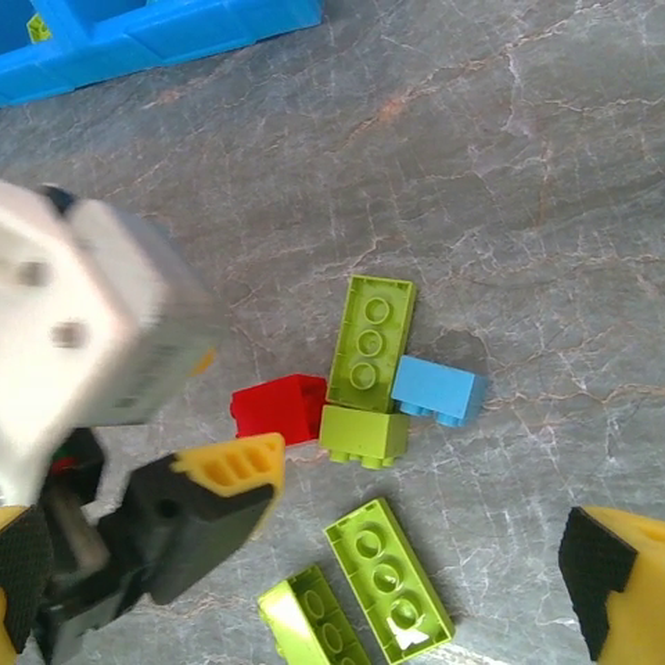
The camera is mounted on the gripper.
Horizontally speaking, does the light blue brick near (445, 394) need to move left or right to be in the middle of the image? left
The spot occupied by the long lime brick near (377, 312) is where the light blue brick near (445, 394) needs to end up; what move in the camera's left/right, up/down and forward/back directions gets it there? left: 0.022 m, up: 0.035 m and forward: 0.044 m
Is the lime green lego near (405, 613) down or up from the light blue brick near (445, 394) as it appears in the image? down
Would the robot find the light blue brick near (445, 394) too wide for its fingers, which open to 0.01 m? yes
